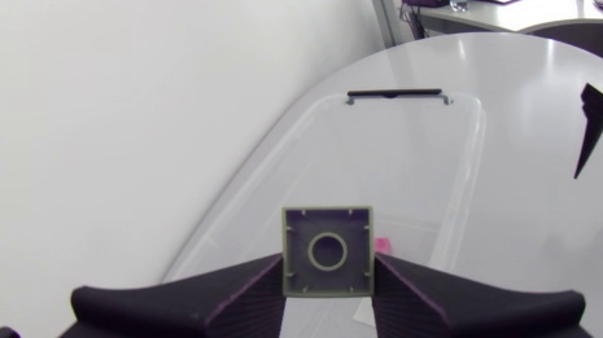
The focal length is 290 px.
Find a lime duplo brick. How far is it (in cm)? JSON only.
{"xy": [328, 245], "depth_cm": 10.2}
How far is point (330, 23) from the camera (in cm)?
97.0
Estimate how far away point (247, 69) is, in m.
0.650
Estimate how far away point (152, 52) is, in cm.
43.1
